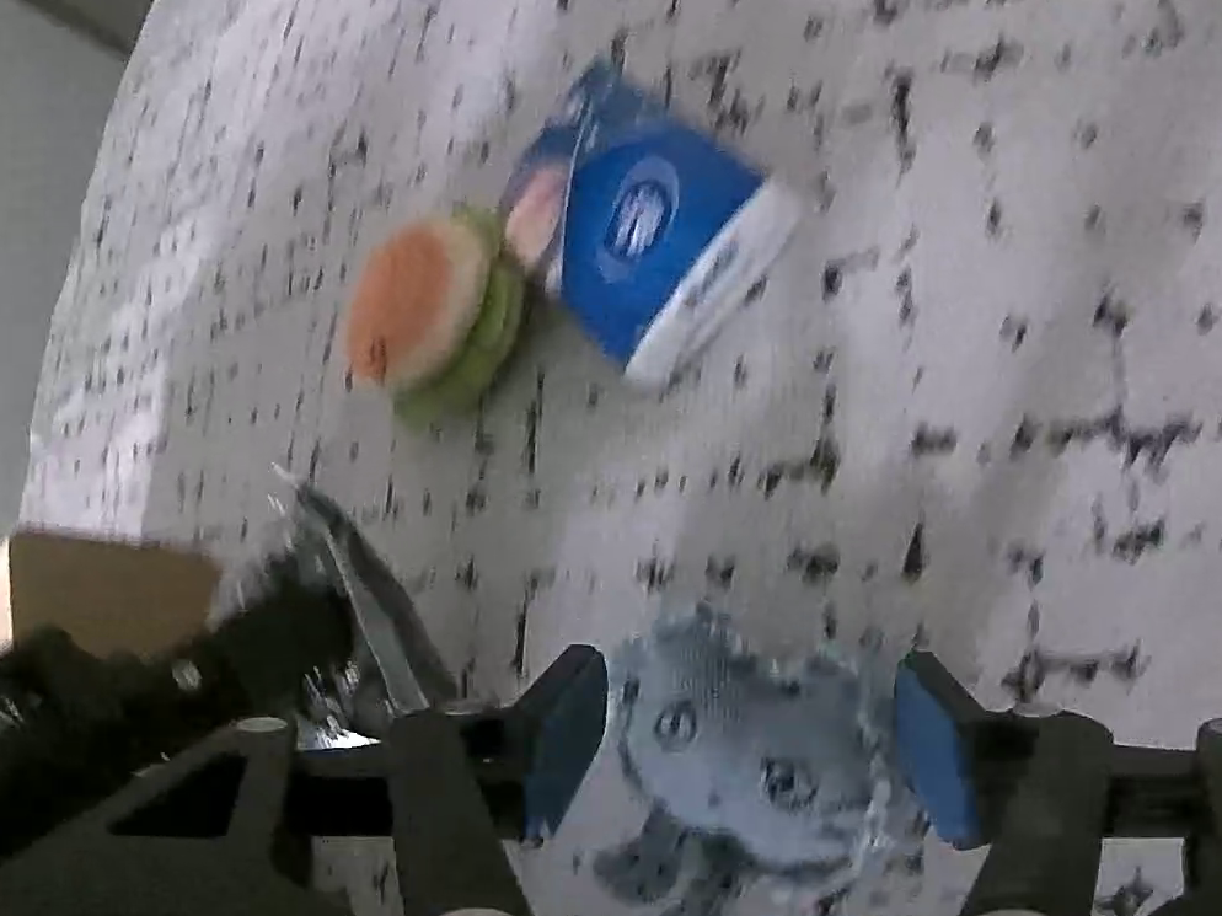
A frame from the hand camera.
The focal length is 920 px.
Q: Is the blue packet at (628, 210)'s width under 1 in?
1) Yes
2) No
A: 2
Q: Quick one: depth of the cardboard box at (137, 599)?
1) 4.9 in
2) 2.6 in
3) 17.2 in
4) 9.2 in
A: 4
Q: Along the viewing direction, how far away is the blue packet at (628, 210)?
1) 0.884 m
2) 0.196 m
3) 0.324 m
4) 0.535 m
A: 2
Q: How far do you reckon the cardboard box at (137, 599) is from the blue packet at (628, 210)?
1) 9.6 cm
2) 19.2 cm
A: 2
